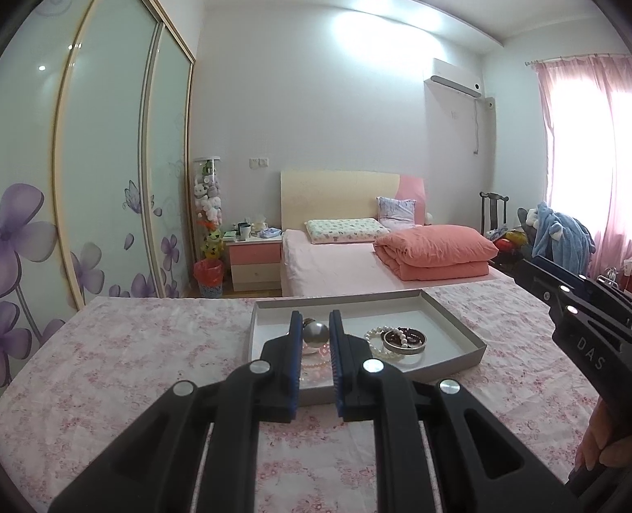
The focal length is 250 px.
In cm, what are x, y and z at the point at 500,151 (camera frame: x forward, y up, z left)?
(228.2, 130.2, -228.0)

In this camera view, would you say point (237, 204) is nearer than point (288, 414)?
No

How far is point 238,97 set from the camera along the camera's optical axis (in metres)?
1.921

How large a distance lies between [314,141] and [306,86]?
1.885 ft

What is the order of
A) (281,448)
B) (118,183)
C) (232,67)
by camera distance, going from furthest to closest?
(232,67)
(118,183)
(281,448)

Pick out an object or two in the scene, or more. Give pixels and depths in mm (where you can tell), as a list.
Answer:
- grey tray (457,326): 356 mm
- silver bangle (404,350)

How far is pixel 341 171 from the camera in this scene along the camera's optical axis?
225.3cm

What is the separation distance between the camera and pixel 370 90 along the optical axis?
208.6 centimetres

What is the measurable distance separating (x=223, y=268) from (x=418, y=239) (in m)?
1.540

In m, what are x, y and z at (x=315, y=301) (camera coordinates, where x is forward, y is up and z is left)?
(0.439, -0.080, 0.001)

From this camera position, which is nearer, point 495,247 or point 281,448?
point 281,448

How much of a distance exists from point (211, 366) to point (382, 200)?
87.74 inches

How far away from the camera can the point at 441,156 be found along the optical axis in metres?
2.410

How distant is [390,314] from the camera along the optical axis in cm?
44.1

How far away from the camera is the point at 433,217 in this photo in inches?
102.58

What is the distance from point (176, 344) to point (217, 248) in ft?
6.072

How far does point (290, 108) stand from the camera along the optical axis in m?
2.036

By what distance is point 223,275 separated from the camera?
2004 millimetres
